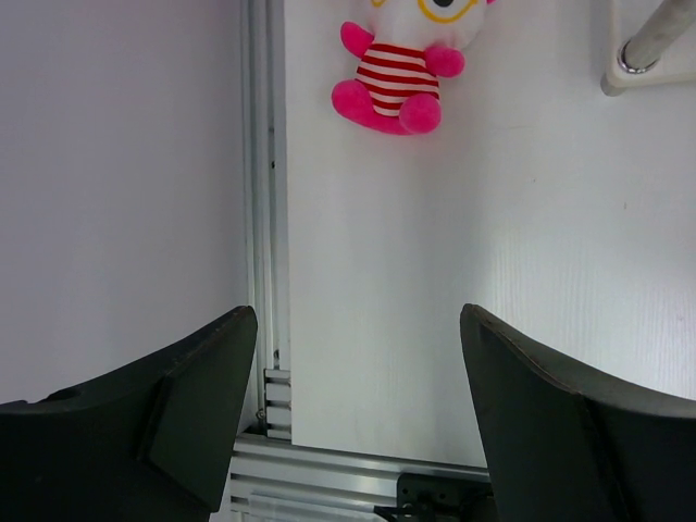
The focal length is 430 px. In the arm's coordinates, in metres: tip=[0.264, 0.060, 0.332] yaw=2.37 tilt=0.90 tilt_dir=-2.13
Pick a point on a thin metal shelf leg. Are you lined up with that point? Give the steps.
Thin metal shelf leg: pixel (656, 46)
Where the gripper would land if lowered vertically: (436, 280)
Gap right in the picture ≈ 0.168 m
Gap up in the picture ≈ 0.173 m
Picture right, in the arm's axes = (cos(yaw), sin(yaw)) = (cos(2.37), sin(2.37)) = (-0.717, 0.697)
Picture up, in the arm's axes = (-sin(yaw), cos(yaw)) = (-0.697, -0.717)
Move = gap right * picture right + gap up * picture up = 0.168 * (-0.717, 0.697) + 0.173 * (-0.697, -0.717) = (-0.241, -0.007) m
Target = tip + move = (0.264, 0.060) + (-0.241, -0.007) = (0.023, 0.053) m
Length of the move = sqrt((-0.241)^2 + (-0.007)^2) = 0.241 m
Lined up (within 0.02 m)? 0.241 >= 0.02, so no
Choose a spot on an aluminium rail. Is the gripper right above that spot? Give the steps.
Aluminium rail: pixel (268, 196)
Where the gripper would land if lowered vertically: (436, 280)
Gap right in the picture ≈ -0.204 m
Gap up in the picture ≈ 0.102 m
Picture right, in the arm's axes = (cos(yaw), sin(yaw)) = (cos(2.37), sin(2.37)) = (-0.717, 0.697)
Picture up, in the arm's axes = (-sin(yaw), cos(yaw)) = (-0.697, -0.717)
Move = gap right * picture right + gap up * picture up = -0.204 * (-0.717, 0.697) + 0.102 * (-0.697, -0.717) = (0.075, -0.215) m
Target = tip + move = (0.264, 0.060) + (0.075, -0.215) = (0.339, -0.155) m
Length of the move = sqrt(0.075^2 + (-0.215)^2) = 0.228 m
Lined up (within 0.02 m)? 0.228 >= 0.02, so no
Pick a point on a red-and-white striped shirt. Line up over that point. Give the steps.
Red-and-white striped shirt: pixel (393, 79)
Where the gripper would land if lowered vertically: (436, 280)
Gap right in the picture ≈ -0.031 m
Gap up in the picture ≈ 0.189 m
Picture right, in the arm's axes = (cos(yaw), sin(yaw)) = (cos(2.37), sin(2.37)) = (-0.717, 0.697)
Picture up, in the arm's axes = (-sin(yaw), cos(yaw)) = (-0.697, -0.717)
Move = gap right * picture right + gap up * picture up = -0.031 * (-0.717, 0.697) + 0.189 * (-0.697, -0.717) = (-0.110, -0.157) m
Target = tip + move = (0.264, 0.060) + (-0.110, -0.157) = (0.154, -0.097) m
Length of the move = sqrt((-0.110)^2 + (-0.157)^2) = 0.192 m
Lined up before the move (within 0.02 m)? 0.192 >= 0.02, so no
